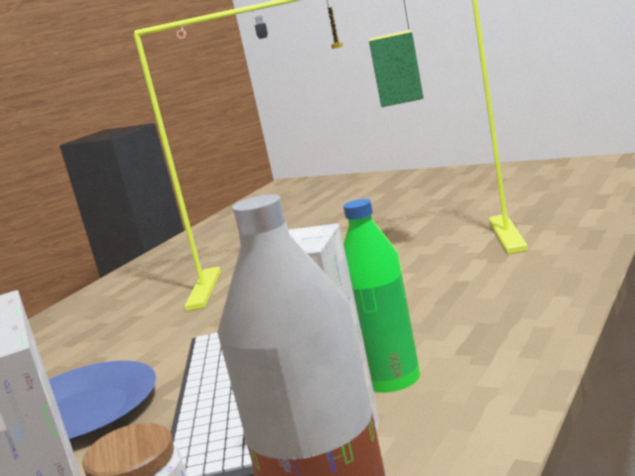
Seen from the camera, of the sponge located at 396,68 and point 103,439 the further one is the sponge located at 396,68.
The camera's distance to the bottle located at 294,357 comes out to 18.4 in.
The camera depth at point 211,360 is 39.0 in.
The estimated distance from the bottle located at 294,357 to the sponge located at 396,68 is 29.6 in.
Point 55,471 has a depth from the camera of 23.2 in.
Seen from the camera, point 224,269 lies at a depth of 54.6 in.
The depth of point 375,60 is 44.8 in.
The photo places point 418,51 at a depth of 66.9 in.
